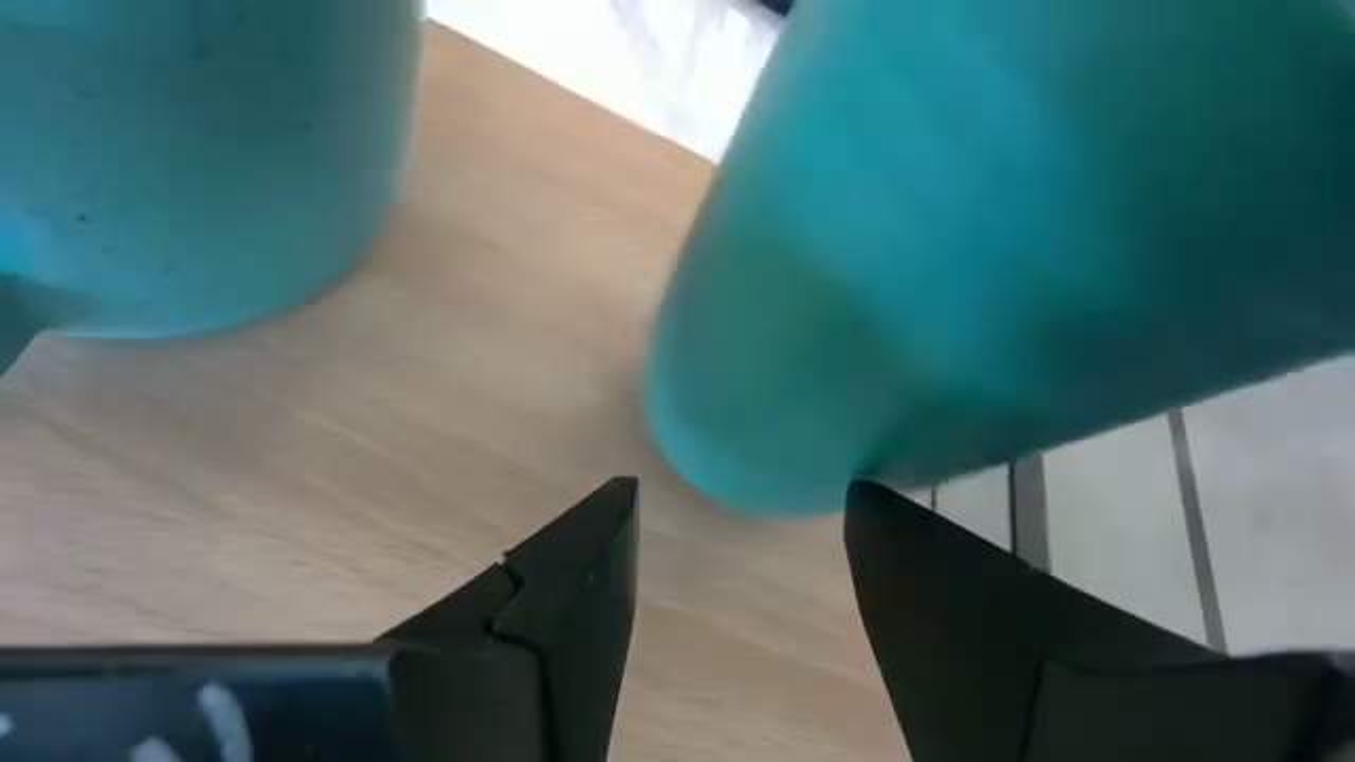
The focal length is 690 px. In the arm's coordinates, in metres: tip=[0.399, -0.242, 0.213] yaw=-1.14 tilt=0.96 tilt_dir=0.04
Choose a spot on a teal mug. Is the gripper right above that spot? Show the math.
Teal mug: pixel (204, 115)
Where the gripper would land: (746, 507)
Offset right in the picture ≈ -0.084 m
Offset up in the picture ≈ 0.034 m
Picture right, in the arm's axes = (cos(yaw), sin(yaw)) = (cos(-1.14), sin(-1.14)) = (0.418, -0.909)
Picture up, in the arm's axes = (-sin(yaw), cos(yaw)) = (0.909, 0.418)
Move = offset right × picture right + offset up × picture up = -0.084 × (0.418, -0.909) + 0.034 × (0.909, 0.418) = (-0.004, 0.091) m
Goal = tip + move = (0.399, -0.242) + (-0.004, 0.091) = (0.395, -0.151) m
Length of the move = √((-0.004)² + 0.091²) = 0.091 m
Lined up (within 0.02 m)? 0.091 ≥ 0.02, so no
